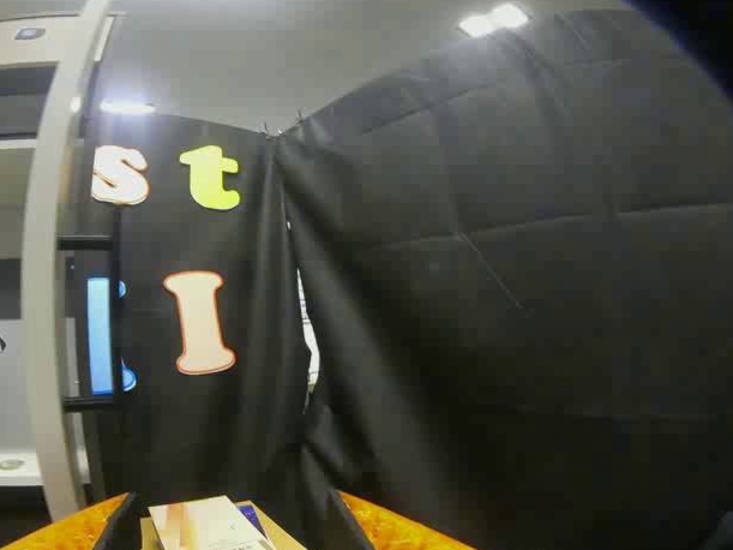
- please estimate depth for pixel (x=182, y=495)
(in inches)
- It's about 29.7 inches away.
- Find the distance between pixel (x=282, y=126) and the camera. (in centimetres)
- Maybe 134.6 centimetres.
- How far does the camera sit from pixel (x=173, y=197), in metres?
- Maybe 0.961 metres.
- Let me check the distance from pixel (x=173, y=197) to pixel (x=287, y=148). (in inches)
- About 18.2 inches, straight-line.
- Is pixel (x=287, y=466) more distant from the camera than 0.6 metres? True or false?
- True
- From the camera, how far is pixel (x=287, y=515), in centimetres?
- Roughly 97.3 centimetres.
